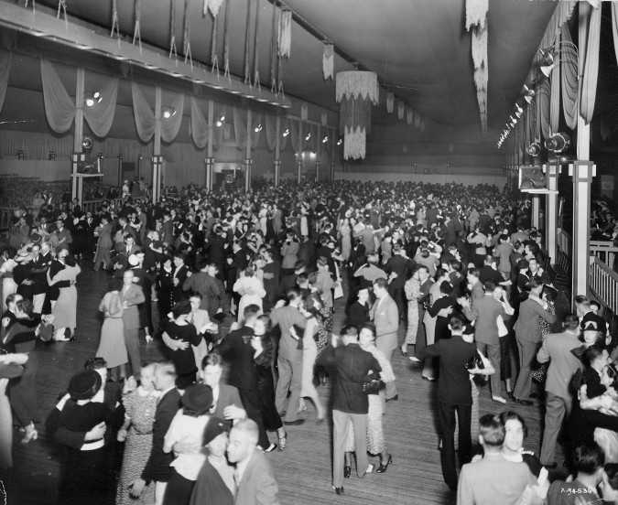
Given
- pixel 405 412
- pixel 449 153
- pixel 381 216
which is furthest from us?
pixel 449 153

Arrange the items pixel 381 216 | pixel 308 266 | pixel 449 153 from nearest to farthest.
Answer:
pixel 308 266
pixel 381 216
pixel 449 153

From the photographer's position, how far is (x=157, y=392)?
435 centimetres

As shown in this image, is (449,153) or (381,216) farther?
(449,153)

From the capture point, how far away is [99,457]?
4.21 m

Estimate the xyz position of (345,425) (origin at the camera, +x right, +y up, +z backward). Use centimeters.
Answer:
(29, -136, -515)

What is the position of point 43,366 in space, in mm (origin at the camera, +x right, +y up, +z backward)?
(-3318, -1424, -8211)

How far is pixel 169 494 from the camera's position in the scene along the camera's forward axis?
3689mm

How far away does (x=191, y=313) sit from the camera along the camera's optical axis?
6.50 m

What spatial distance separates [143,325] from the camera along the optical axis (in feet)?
29.7

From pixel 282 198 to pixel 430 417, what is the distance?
55.2 feet

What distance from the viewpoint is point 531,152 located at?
1576 centimetres

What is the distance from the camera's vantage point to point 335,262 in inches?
435

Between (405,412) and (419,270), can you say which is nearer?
(405,412)

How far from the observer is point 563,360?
5371 mm

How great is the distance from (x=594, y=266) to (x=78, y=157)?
12757 millimetres

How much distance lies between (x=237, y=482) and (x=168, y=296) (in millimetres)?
5951

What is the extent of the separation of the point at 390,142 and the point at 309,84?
16.0 m

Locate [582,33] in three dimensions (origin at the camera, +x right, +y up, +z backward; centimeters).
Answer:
(384, 307, -921)

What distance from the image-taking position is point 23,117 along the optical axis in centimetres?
2008

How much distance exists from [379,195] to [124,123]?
10.6 meters

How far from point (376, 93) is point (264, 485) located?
51.1 ft

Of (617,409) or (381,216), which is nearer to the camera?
(617,409)
